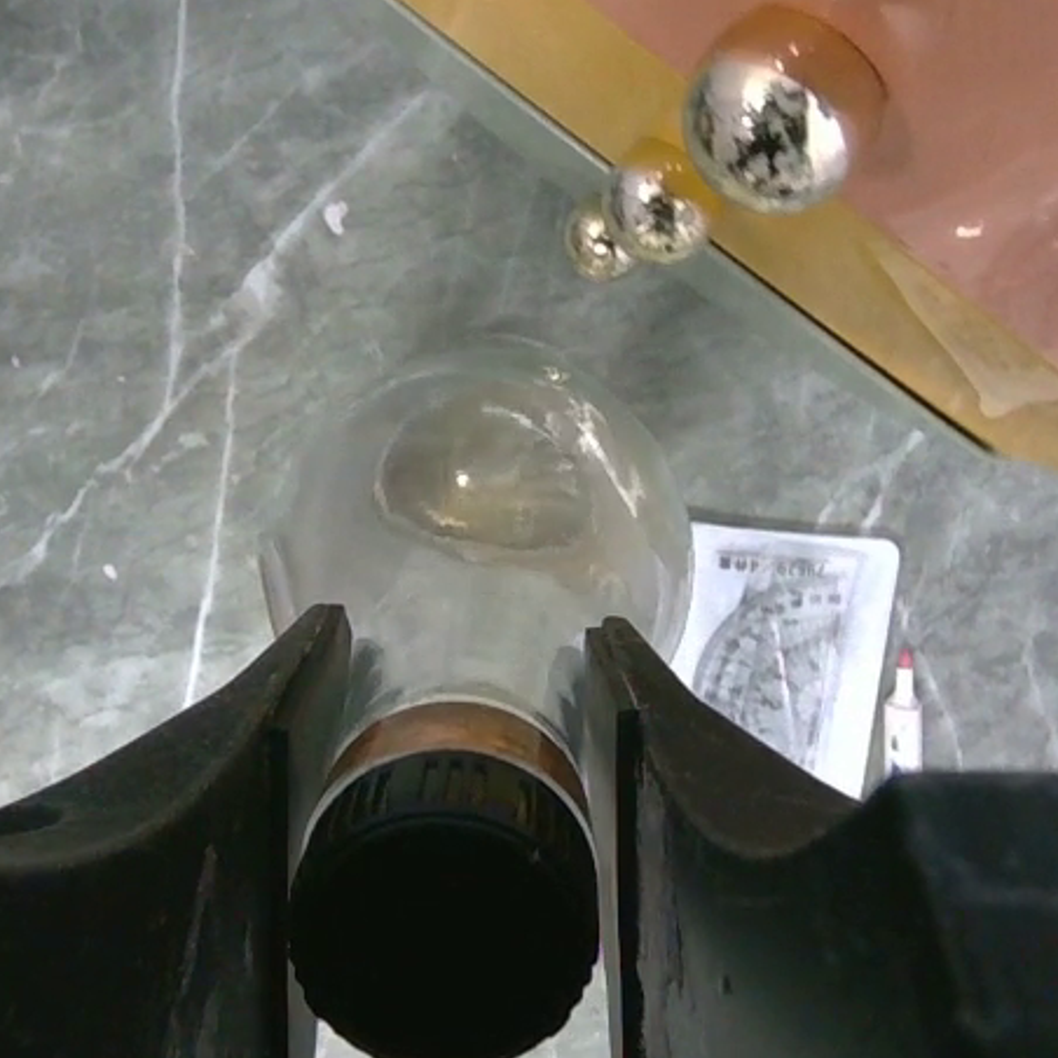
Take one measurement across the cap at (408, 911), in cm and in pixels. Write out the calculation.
Real size ≈ 2.8 cm
Opposite edges: (291, 911), (598, 911)
Apparent size = 598 - 291 = 307 px
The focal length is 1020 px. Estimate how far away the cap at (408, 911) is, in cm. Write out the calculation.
Depth = focal length * real size / apparent size = 1020 * 2.8 / 307 = 9.3 cm
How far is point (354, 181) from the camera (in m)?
0.321
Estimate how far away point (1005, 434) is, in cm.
21.9
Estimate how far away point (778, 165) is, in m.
0.118
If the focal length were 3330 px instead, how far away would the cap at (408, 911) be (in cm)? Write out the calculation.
Depth = focal length * real size / apparent size = 3330 * 2.8 / 307 = 30.4 cm
